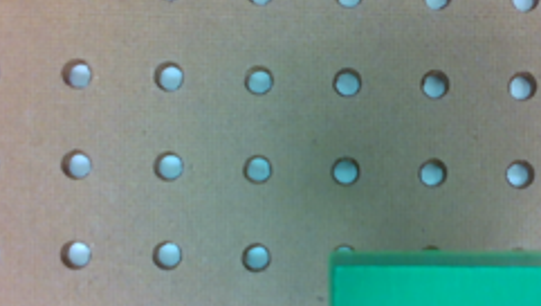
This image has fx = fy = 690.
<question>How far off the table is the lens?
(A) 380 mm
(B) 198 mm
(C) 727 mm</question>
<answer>(B)</answer>
